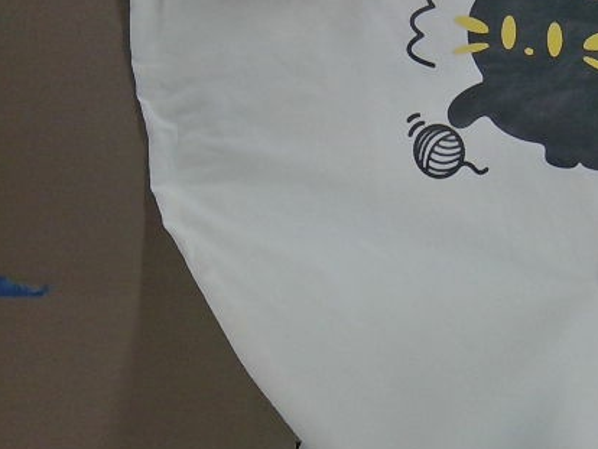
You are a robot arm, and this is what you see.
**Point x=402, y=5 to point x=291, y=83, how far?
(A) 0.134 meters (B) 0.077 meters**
(B)

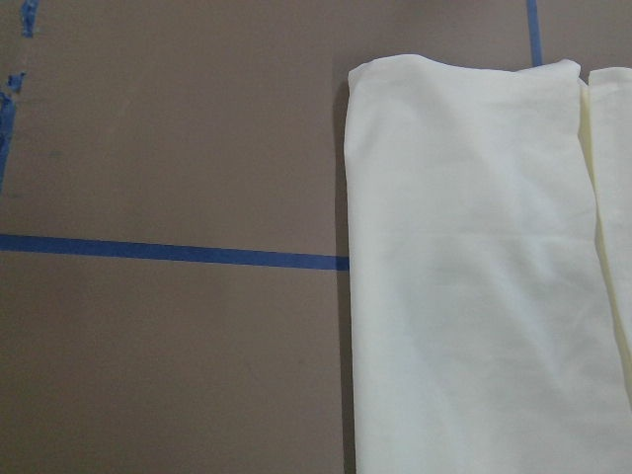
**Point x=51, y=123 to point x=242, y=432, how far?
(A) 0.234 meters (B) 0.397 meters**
(A)

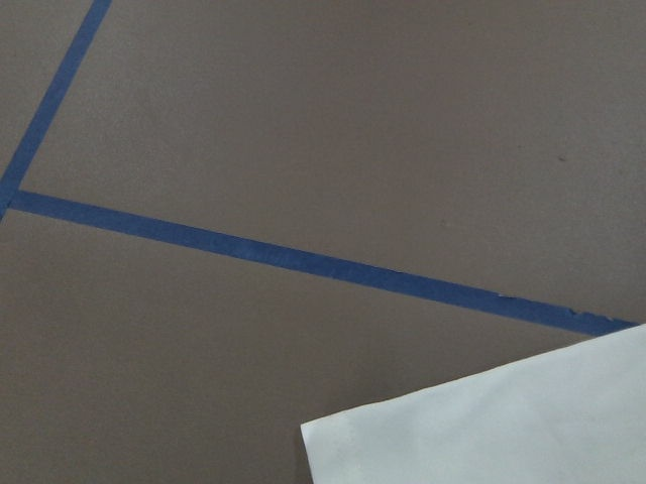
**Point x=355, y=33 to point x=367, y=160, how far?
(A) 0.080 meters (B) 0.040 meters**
(A)

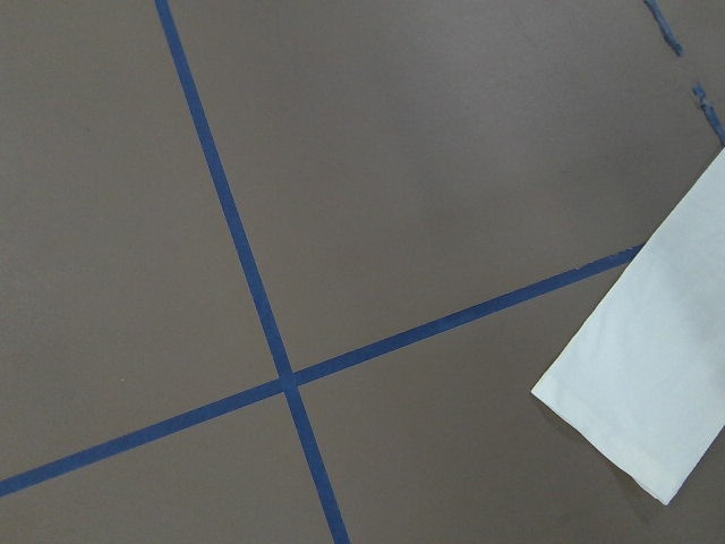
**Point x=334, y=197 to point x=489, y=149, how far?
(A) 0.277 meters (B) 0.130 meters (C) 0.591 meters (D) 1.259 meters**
(B)

